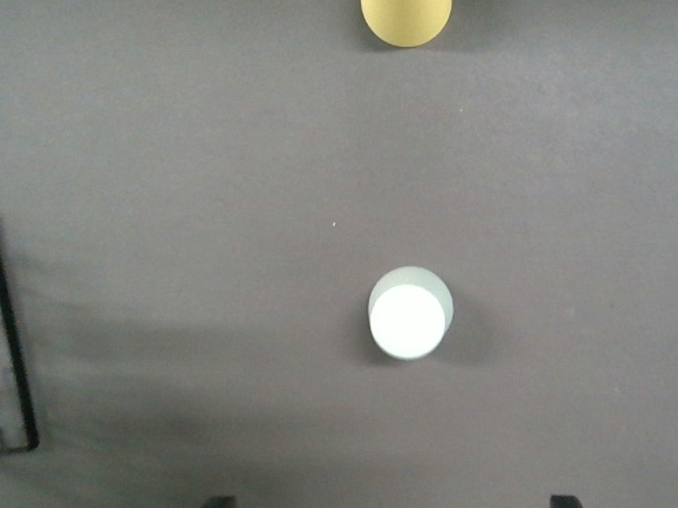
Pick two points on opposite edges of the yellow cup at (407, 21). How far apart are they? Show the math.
Physical size ~ 6.5 cm
Opposite edges: (367, 21), (446, 21)
Apparent size = 446 - 367 = 79 px
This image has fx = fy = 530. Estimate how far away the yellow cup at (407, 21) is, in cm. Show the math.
Distance from the camera = focal length * physical size / apparent size = 530 * 6.5 / 79 = 43.6 cm
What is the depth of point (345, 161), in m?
0.46
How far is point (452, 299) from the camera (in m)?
0.48
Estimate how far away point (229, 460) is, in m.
0.51
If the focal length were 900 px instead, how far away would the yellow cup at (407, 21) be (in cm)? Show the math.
Distance from the camera = focal length * physical size / apparent size = 900 * 6.5 / 79 = 74.1 cm
